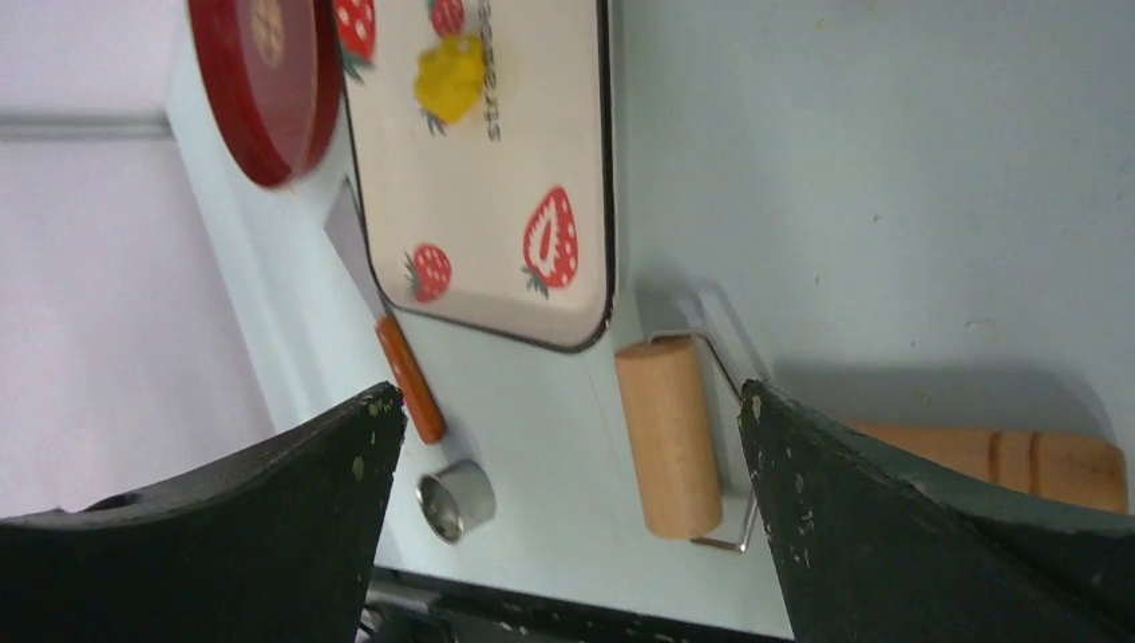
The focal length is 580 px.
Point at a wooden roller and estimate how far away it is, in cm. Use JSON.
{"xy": [656, 367], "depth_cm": 26.4}
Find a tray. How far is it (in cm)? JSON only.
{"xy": [482, 186], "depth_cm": 37.2}
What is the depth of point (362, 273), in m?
0.527
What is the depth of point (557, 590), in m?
0.430
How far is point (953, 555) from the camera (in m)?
0.066
